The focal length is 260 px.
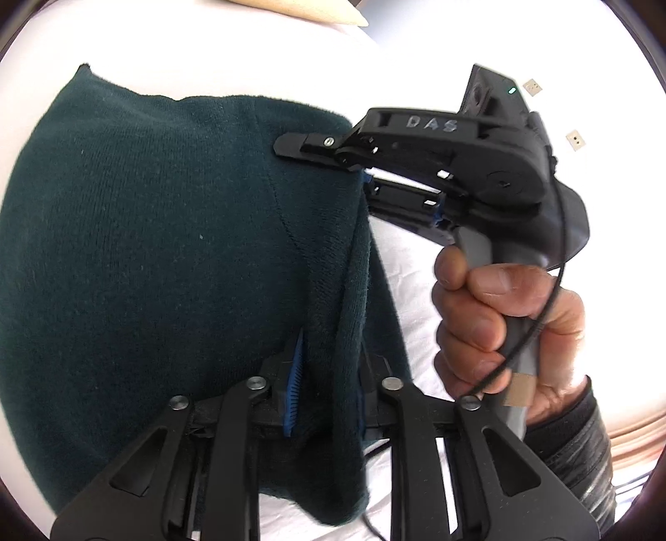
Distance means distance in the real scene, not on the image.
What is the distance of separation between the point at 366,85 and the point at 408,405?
0.558 metres

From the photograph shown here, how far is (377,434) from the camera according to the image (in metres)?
0.071

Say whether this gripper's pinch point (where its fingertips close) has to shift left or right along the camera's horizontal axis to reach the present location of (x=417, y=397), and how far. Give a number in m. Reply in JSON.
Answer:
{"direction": "right", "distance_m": 0.031}

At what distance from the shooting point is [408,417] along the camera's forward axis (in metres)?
0.065

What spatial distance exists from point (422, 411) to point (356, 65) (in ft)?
2.141

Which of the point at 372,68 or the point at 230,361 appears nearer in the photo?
the point at 230,361

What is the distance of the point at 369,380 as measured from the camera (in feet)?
0.284

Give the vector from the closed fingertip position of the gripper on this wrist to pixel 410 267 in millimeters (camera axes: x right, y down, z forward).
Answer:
(115, -41, 201)

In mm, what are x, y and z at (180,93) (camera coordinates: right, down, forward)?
(-168, -210, 217)

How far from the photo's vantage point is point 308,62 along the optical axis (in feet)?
1.204

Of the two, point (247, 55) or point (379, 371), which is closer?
point (379, 371)

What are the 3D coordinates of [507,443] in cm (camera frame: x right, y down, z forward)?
(5.3, 5.0, 4.8)

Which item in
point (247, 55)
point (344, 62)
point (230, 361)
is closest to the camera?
point (230, 361)

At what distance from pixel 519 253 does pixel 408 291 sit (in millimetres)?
222

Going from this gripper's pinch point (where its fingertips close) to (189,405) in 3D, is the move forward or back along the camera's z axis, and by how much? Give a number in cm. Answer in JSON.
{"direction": "back", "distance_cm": 6.2}

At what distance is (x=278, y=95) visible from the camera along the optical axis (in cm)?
29.3

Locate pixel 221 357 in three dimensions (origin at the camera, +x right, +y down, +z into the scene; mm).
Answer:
(-50, 42, 116)

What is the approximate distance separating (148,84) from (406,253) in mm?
407

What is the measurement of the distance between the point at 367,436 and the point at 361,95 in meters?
0.506

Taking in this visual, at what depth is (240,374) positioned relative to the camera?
11.5 centimetres

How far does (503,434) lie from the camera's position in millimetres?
52

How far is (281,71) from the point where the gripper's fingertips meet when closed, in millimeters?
406

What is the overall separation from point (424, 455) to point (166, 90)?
37.1cm

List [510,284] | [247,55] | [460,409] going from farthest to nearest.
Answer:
[247,55], [510,284], [460,409]

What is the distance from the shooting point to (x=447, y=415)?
69 mm

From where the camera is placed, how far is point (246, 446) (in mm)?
55

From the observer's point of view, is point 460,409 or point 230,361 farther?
point 230,361
